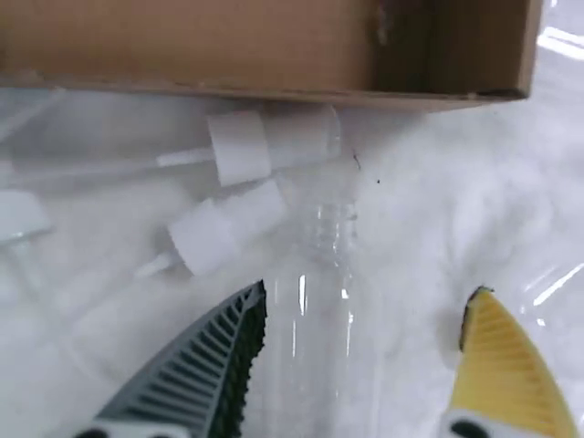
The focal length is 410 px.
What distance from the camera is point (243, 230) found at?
135 mm

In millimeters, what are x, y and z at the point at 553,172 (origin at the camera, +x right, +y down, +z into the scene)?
(88, -15, 137)

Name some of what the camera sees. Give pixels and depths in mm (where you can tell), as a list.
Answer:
- cardboard box (275, 46): 120 mm
- clear capless bottle (319, 311)

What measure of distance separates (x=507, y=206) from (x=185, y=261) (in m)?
0.11

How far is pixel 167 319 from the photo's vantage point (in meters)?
0.14

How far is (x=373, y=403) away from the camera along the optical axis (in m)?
0.16

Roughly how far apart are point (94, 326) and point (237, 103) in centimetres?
9.1

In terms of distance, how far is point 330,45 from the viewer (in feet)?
0.40

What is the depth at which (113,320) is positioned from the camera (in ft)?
0.47

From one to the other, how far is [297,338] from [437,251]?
0.193ft

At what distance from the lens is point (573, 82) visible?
12.8cm

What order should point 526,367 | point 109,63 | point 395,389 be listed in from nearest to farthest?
point 526,367
point 109,63
point 395,389

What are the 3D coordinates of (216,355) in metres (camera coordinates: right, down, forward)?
(-0.016, 0.032, 0.096)

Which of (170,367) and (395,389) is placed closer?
(170,367)

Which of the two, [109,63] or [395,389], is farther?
[395,389]

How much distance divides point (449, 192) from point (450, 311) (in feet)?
0.15

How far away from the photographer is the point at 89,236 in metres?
0.13

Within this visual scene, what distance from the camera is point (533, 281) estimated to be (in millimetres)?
150
